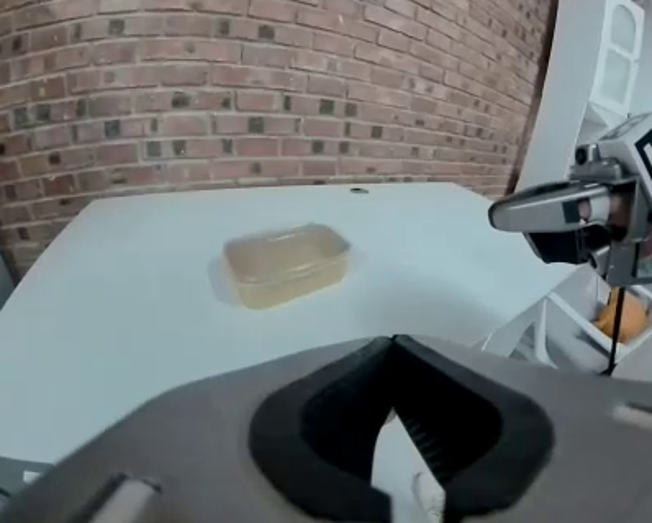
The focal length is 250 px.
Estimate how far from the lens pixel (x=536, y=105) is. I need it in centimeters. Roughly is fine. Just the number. 87
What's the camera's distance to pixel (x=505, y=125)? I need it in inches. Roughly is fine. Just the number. 34
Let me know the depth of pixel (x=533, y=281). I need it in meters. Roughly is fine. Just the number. 0.37
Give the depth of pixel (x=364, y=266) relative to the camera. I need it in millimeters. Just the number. 407
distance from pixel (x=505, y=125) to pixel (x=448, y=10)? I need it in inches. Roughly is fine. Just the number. 25
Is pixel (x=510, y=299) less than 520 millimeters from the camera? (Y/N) Y
